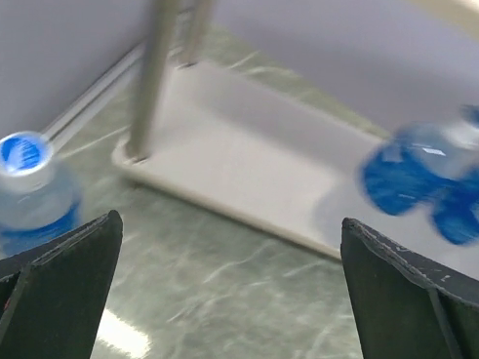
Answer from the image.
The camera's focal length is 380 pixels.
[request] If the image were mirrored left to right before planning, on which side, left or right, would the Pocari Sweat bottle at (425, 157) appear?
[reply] left
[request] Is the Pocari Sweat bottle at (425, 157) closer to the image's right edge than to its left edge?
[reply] yes
